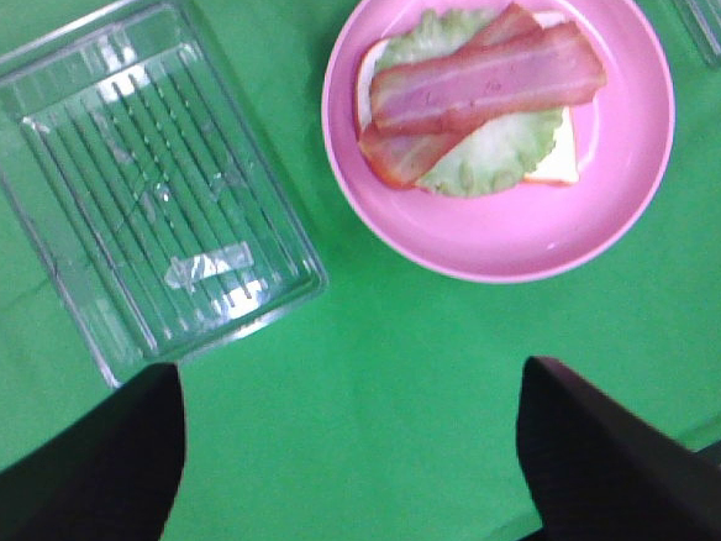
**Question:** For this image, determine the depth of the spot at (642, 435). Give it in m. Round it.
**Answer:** 0.09 m

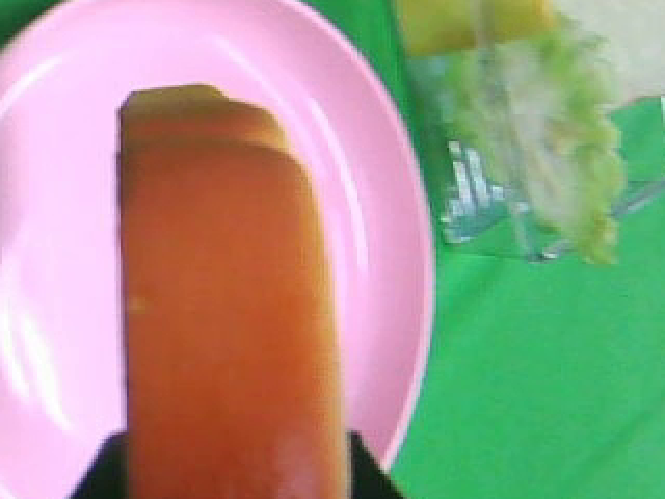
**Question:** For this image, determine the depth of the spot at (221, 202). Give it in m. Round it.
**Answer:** 0.09 m

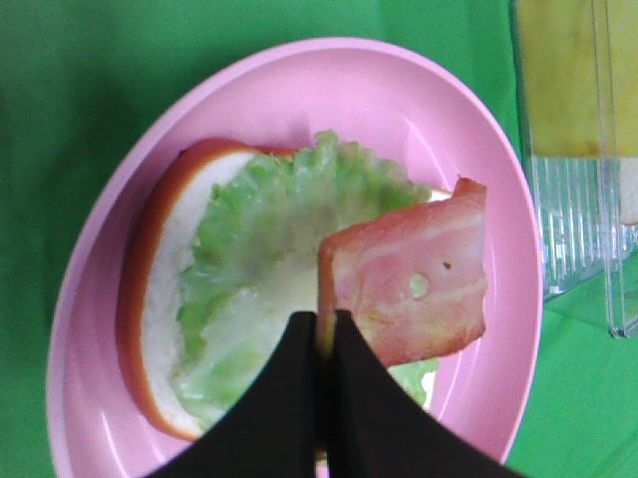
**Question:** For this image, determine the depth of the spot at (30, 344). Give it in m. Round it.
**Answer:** 0.14 m

